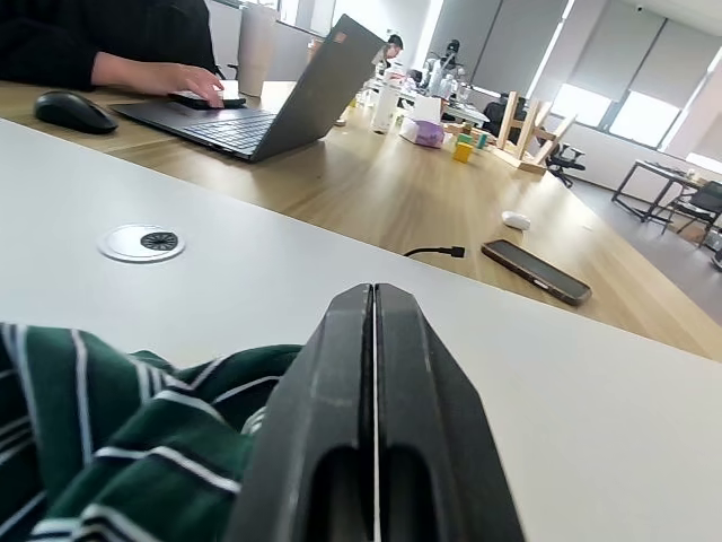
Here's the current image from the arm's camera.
Input: Is the spot at column 86, row 250 located more distant from the camera compared to the spot at column 164, row 151?
Output: No.
Input: What's the distance from my viewpoint to the spot at column 412, row 338? Roughly is fine. Answer in a sentence.
Output: The camera is separated from the spot at column 412, row 338 by 69 mm.
Input: Distance of the spot at column 698, row 505 relative to the spot at column 86, row 142? Roughly is fine. Answer in a sentence.
Output: distance from the spot at column 86, row 142 to the spot at column 698, row 505 is roughly 691 mm
Input: Any idea how far the spot at column 412, row 338 is from the spot at column 164, row 151? Roughly is fine. Answer in a sentence.
Output: The actual distance between the spot at column 412, row 338 and the spot at column 164, row 151 is close to 524 mm.
Input: Depth to the spot at column 199, row 461, please. Roughly is fine. Answer in a sentence.
Output: From the lens, the spot at column 199, row 461 is about 124 mm away.
Input: So how far away from us is the spot at column 86, row 142 in this picture? Roughly is fine. Answer in a sentence.
Output: The picture puts the spot at column 86, row 142 at a depth of 425 mm.
Input: Say the depth of the spot at column 320, row 195. Roughly is fine. Answer in a sentence.
Output: The distance between the camera and the spot at column 320, row 195 comes out to 497 mm.
